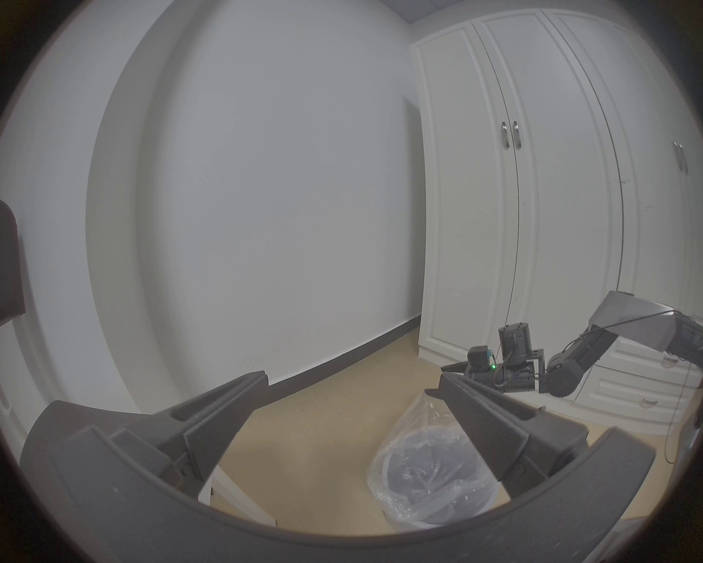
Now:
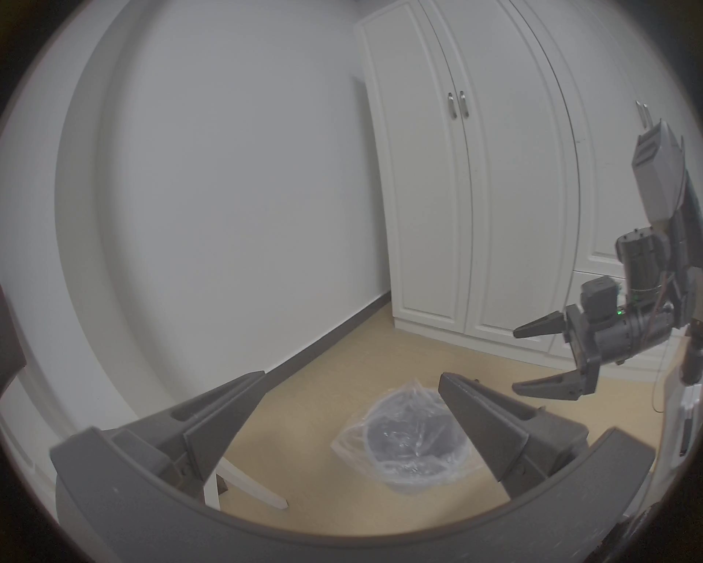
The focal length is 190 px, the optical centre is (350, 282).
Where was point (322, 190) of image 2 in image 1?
[365, 205]
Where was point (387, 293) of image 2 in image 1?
[415, 318]
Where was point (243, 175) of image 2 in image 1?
[291, 177]
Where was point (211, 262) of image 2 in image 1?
[245, 258]
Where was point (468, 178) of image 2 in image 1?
[516, 210]
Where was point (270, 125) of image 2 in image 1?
[323, 132]
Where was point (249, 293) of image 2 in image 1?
[278, 297]
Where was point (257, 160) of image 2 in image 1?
[306, 165]
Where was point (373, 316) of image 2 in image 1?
[397, 341]
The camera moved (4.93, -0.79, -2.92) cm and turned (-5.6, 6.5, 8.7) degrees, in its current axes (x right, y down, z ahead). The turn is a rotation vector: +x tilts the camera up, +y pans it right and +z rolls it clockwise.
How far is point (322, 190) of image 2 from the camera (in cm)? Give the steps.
Match in image 1: (365, 205)
Lens distortion: small
Corrected for the turn = (365, 205) rotated by (5.6, -6.5, -8.7) degrees = (330, 183)
Parallax in x = 330 - 322 = 8 px, too small to triangulate
Estimated depth: about 83.3 cm
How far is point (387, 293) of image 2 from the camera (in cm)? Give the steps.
Match in image 1: (415, 318)
Lens distortion: small
Corrected for the turn = (415, 318) rotated by (5.6, -6.5, -8.7) degrees = (394, 290)
Parallax in x = 394 - 387 = 7 px, too small to triangulate
Estimated depth: about 136.5 cm
